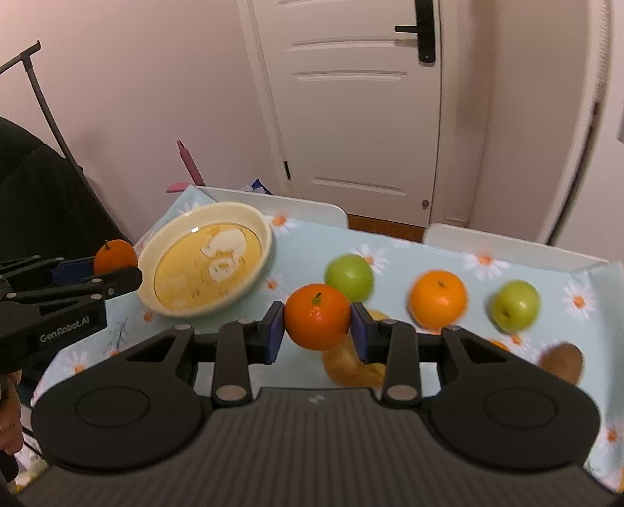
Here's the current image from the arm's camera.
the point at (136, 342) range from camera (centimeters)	30
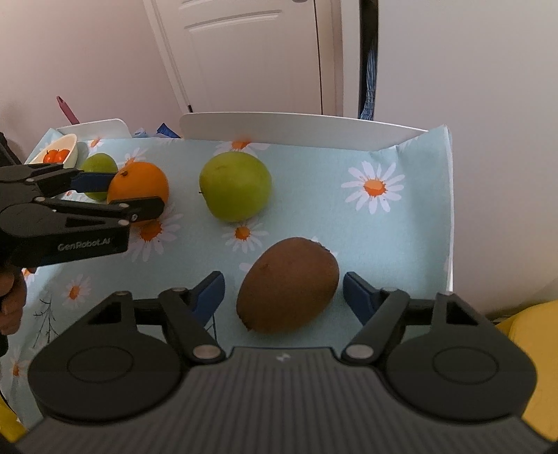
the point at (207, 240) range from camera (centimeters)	20
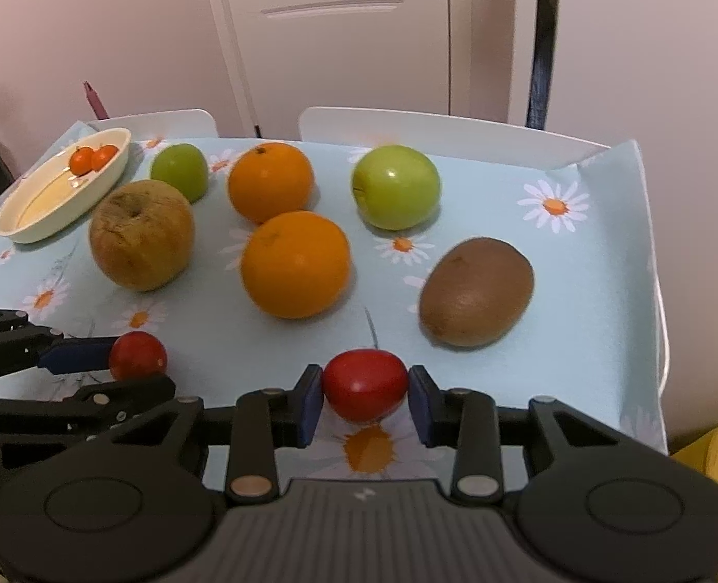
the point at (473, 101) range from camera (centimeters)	104
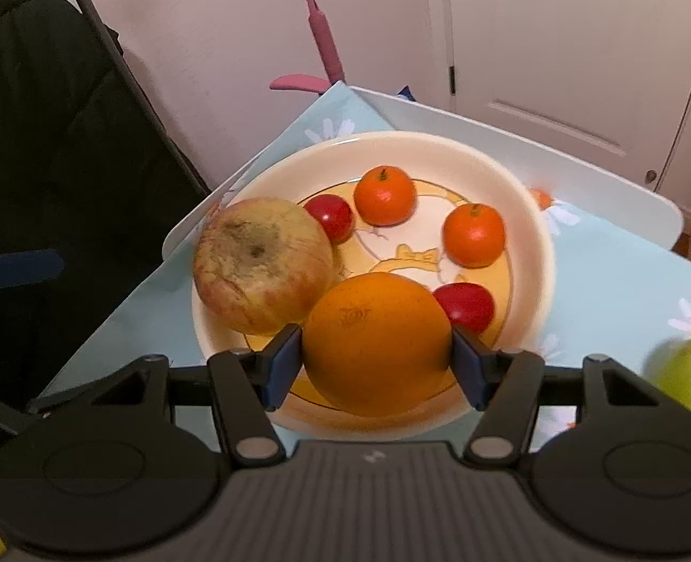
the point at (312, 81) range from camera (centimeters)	47
